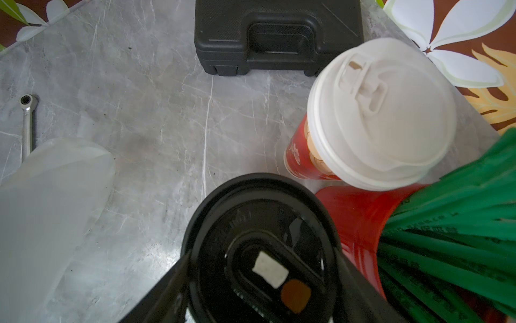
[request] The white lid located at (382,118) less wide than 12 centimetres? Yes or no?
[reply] yes
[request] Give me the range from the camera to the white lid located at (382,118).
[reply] From where the picture was taken, the white lid located at (382,118) is about 10.6 centimetres away.
